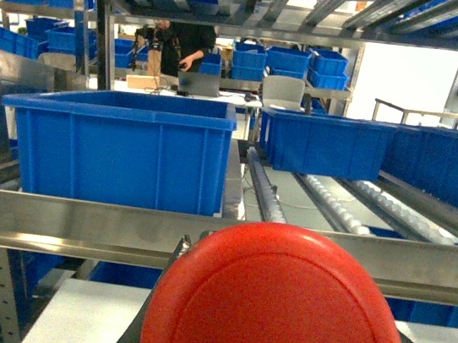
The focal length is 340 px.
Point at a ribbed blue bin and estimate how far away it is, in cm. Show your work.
Pixel: (131, 149)
Opposite edges: (18, 135), (226, 160)
Size in the image = √((226 − 18)² + (160 − 135)²) = 209 px
Physical size ≈ 32.0 cm
Depth = focal length × physical size ÷ size in the image = 340 × 32.0 ÷ 209 = 52.1 cm
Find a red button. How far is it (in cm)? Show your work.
Pixel: (269, 294)
Opposite edges: (154, 294), (381, 294)
Size in the image = 381 − 154 = 227 px
Physical size ≈ 4.6 cm
Depth = focal length × physical size ÷ size in the image = 340 × 4.6 ÷ 227 = 6.9 cm
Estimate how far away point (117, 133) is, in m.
0.500
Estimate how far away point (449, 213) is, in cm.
71.1
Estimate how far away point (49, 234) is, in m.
0.527
